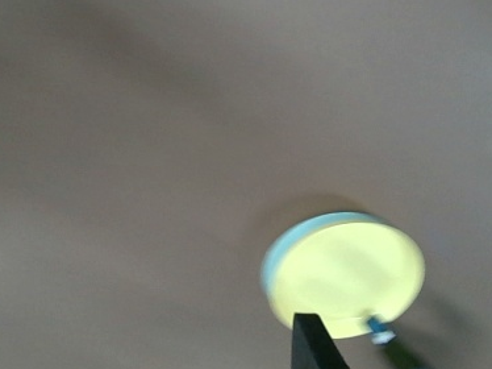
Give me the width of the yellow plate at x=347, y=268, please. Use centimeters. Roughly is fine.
Approximately 20 cm.
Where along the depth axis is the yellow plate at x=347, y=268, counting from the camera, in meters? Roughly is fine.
Approximately 0.64 m.
